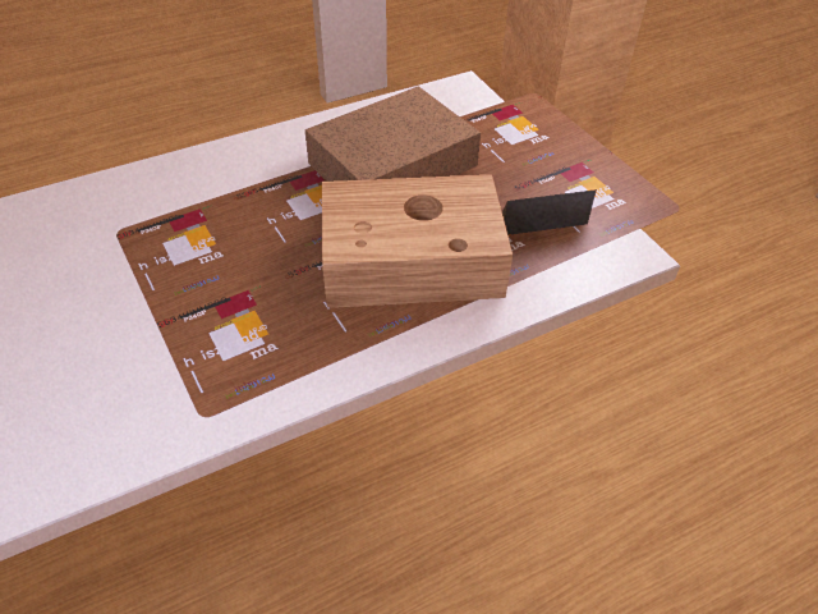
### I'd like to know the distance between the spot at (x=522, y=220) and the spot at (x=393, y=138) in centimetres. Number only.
21.7

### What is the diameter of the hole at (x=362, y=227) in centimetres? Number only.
2.2

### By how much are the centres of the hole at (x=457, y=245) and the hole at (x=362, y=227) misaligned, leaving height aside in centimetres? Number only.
11.6

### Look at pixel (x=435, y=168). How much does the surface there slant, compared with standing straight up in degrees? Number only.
0

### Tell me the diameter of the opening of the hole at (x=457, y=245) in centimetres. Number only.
2.3

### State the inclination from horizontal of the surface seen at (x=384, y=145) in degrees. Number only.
0

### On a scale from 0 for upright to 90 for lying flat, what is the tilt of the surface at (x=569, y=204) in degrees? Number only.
0

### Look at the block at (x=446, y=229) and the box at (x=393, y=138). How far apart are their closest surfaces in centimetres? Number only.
1.0

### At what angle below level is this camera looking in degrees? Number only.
48

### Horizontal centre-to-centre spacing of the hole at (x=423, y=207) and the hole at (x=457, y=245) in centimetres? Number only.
7.7

